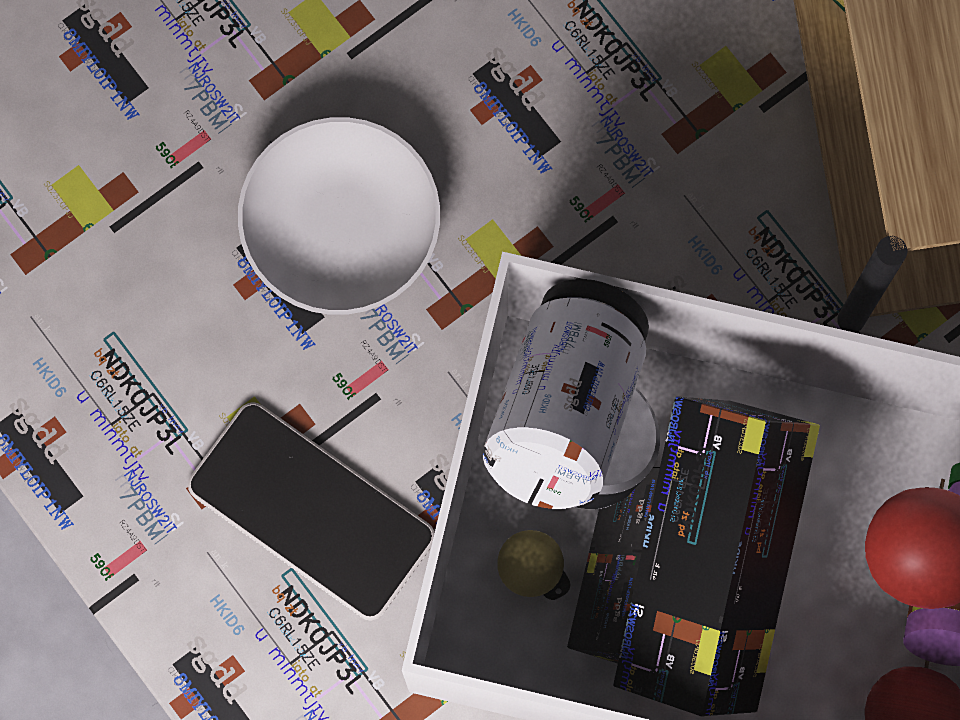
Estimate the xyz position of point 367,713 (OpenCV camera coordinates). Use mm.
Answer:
(-72, 228, 1981)

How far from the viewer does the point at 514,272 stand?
188.8 cm

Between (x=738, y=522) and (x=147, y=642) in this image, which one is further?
(x=147, y=642)

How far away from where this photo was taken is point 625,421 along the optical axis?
1912mm

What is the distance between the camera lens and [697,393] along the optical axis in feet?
6.613

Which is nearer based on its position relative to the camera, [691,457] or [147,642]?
[691,457]

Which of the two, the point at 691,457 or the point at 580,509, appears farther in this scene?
the point at 580,509

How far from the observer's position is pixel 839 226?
6.660 feet

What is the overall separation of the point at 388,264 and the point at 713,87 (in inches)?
9.79

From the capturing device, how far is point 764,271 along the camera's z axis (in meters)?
2.033

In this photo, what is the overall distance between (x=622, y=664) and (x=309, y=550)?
23.7 cm

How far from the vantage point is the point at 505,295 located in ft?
6.310

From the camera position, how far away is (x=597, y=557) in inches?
76.73

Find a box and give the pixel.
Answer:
[715,556]

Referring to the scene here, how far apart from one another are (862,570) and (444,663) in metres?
0.277

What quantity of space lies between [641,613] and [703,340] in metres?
0.191

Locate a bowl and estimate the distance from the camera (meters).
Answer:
(338, 216), 2.037 meters

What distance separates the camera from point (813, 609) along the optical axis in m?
1.990

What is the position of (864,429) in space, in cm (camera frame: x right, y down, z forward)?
(25.1, 4.5, 201.1)
